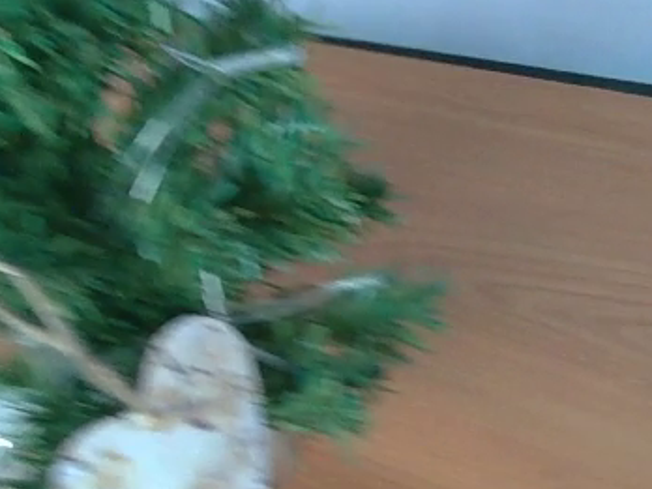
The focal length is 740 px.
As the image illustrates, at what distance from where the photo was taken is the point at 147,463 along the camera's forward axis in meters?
0.211

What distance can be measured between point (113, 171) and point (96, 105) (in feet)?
0.096

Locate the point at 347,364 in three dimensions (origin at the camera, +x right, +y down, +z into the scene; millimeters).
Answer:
(7, 44, 268)

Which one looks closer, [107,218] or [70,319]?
[70,319]

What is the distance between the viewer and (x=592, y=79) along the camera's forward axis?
0.609 metres

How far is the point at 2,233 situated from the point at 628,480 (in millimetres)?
363

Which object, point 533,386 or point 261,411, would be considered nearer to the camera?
point 261,411

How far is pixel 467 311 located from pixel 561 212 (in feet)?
0.329

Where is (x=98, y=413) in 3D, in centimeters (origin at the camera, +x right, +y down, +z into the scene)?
(-6.8, 5.0, 20.9)

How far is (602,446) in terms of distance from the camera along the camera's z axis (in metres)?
0.428

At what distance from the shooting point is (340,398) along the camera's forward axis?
0.841ft

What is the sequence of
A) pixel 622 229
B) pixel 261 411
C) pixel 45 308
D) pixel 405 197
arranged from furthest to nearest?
pixel 405 197
pixel 622 229
pixel 261 411
pixel 45 308

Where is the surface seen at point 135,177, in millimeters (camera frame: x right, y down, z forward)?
(-58, -20, 220)

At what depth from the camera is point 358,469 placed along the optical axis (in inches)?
17.38

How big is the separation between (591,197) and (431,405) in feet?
0.620

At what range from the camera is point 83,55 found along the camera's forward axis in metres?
0.187

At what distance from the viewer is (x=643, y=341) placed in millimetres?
463

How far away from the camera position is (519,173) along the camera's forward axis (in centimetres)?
55.4

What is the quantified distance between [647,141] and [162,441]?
17.85 inches

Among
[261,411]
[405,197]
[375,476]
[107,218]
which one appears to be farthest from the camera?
[405,197]

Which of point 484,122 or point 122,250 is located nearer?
point 122,250

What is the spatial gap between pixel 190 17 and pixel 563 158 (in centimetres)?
40.1

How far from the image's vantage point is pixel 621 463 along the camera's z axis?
0.421m
